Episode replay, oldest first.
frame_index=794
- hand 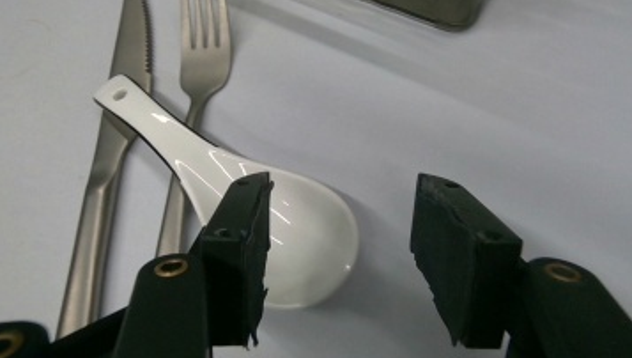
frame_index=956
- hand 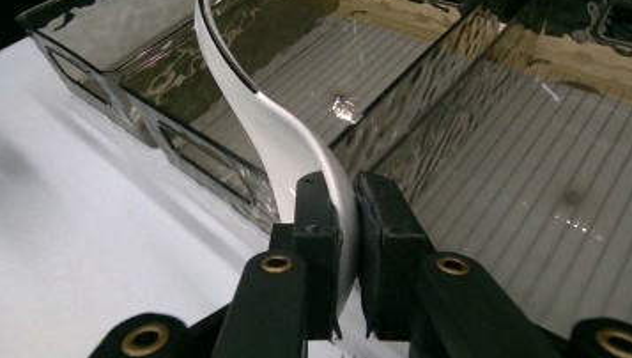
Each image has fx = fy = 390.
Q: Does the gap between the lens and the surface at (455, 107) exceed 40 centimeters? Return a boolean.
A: false
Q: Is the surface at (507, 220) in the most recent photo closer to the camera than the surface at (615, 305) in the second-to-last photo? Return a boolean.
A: false
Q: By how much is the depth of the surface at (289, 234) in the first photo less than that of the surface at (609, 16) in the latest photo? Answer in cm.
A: 14.4 centimeters
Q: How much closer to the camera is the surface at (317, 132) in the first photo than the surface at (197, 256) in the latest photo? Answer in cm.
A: 9.2 centimeters
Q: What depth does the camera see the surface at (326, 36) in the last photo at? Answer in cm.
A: approx. 38.0 centimeters
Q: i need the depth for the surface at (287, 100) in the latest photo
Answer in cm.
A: approx. 32.7 centimeters
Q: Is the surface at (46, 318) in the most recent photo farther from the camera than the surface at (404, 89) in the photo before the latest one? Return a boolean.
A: true
